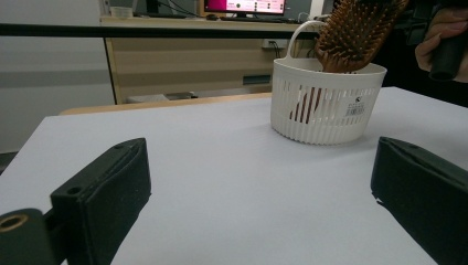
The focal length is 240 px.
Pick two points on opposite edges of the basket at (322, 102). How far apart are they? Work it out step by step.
Real size ≈ 16.1 cm
Opposite edges: (275, 59), (367, 124)
Apparent size = sqrt((367 - 275)^2 + (124 - 59)^2) = 113 px
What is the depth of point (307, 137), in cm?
32.9
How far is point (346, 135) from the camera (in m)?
0.329
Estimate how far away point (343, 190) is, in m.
0.248
